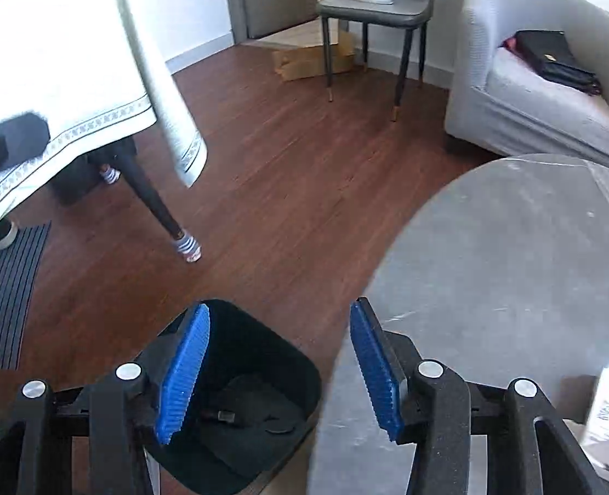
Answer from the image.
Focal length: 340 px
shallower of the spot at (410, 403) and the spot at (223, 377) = the spot at (410, 403)
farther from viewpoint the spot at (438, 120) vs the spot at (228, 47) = the spot at (228, 47)
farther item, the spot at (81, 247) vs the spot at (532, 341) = the spot at (81, 247)
